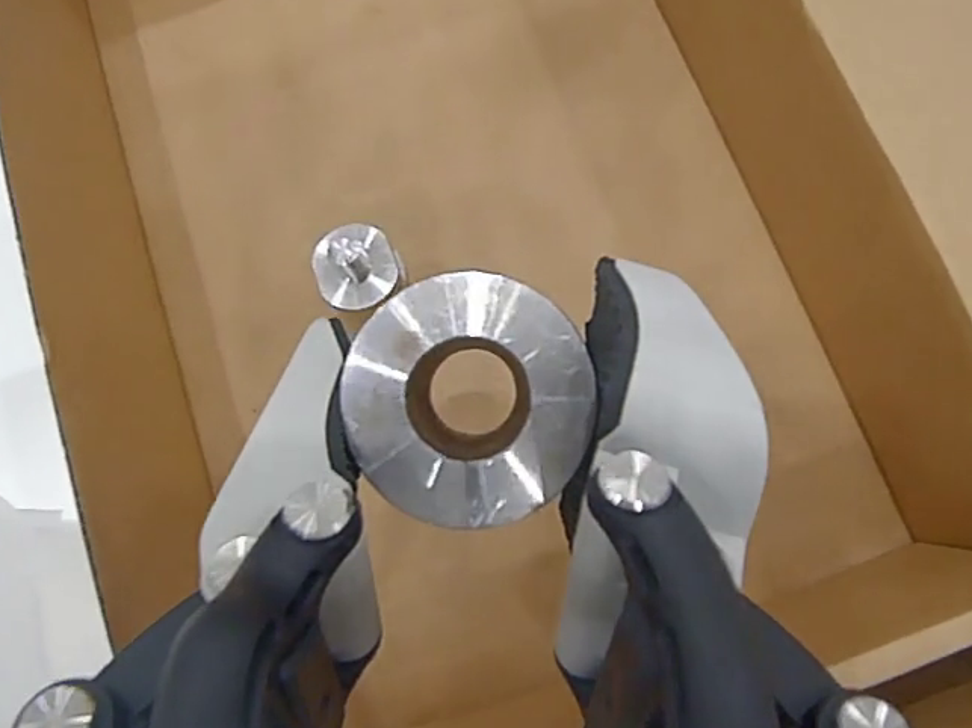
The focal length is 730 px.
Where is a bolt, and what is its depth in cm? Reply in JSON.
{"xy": [360, 263], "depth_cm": 19.7}
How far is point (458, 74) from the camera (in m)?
0.26
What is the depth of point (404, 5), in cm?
26.9
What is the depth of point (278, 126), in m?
0.26
